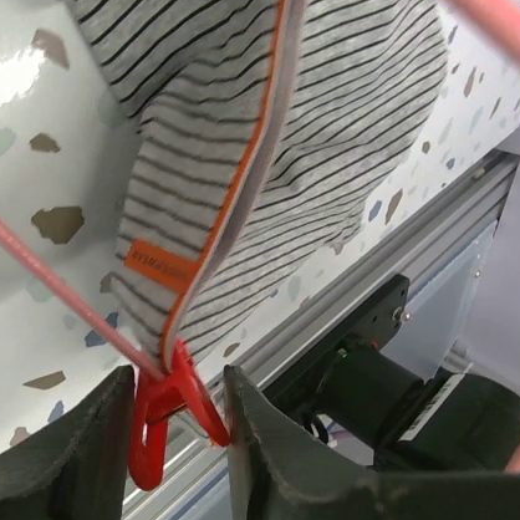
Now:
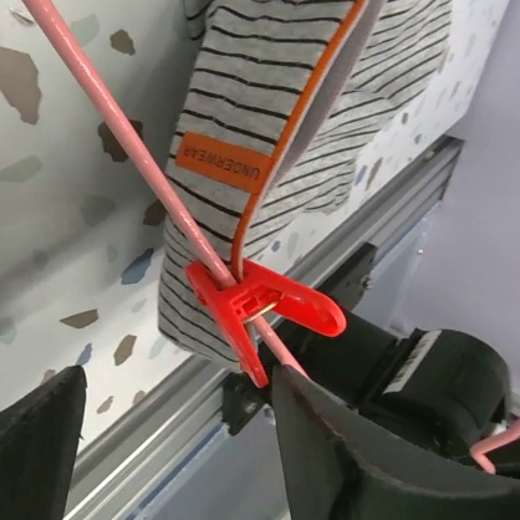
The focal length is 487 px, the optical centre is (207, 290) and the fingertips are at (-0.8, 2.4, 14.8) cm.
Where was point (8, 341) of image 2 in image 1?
out of view
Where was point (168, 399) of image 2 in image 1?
[177, 436]
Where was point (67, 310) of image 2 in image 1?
[30, 375]
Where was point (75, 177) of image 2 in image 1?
[13, 263]
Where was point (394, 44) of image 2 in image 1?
[375, 87]
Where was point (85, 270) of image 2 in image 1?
[42, 339]
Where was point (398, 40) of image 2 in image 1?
[378, 83]
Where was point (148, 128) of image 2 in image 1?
[89, 212]
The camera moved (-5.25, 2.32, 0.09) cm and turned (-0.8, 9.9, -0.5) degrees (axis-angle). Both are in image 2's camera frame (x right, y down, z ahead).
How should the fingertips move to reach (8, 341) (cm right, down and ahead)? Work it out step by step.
Same point in image 1: out of view, so can't triangulate
Depth by eye ~ 16.3 cm
Right of the camera = (x - centre x) * depth / focal length = (8 - 207) * 16.3 / 487 = -6.7 cm
Down from the camera = (y - centre y) * depth / focal length = (341 - 290) * 16.3 / 487 = 1.7 cm
From the fingertips = (right, down, depth) - fingertips = (-6.7, 1.7, 16.3) - (-0.8, 2.4, 14.8) = (-5.9, -0.7, 1.5) cm
Is that point where the fingertips would close? no
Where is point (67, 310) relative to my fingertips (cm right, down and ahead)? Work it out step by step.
Same point in image 1: (30, 375)
Lens distortion: small
Without the rotation = (30, 375) rotated by (0.8, -9.9, 0.5) degrees = (-73, 373)
Shift in x = -73 - 67 = -140 px
Pixels from centre = -73 - 207 = -280 px
Depth = (focal length * move right - pixels from centre * move ahead) / shift = (487 * (-5.25) - (-280) * 0.09) / (-140) = (-2556.75 - (-25.2)) / (-140) = -2531.55 / (-140) = 18.1 cm
Right of the camera = (x - centre x) * depth / focal length = (67 - 207) * 18.1 / 487 = -5.2 cm
Down from the camera = (y - centre y) * depth / focal length = (310 - 290) * 18.1 / 487 = 0.7 cm
From the fingertips = (right, down, depth) - fingertips = (-5.2, 0.7, 18.1) - (-0.8, 2.4, 14.8) = (-4.4, -1.7, 3.3) cm
Is that point where the fingertips would close? no
